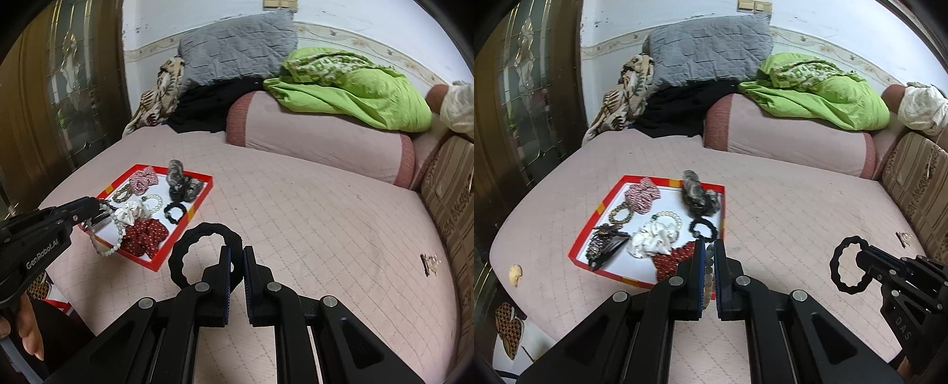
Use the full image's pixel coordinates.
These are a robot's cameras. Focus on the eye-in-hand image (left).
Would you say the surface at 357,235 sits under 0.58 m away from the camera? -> yes
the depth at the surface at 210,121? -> I'd estimate 748 mm.
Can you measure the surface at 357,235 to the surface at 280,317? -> ~375 mm
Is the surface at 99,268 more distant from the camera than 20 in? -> no
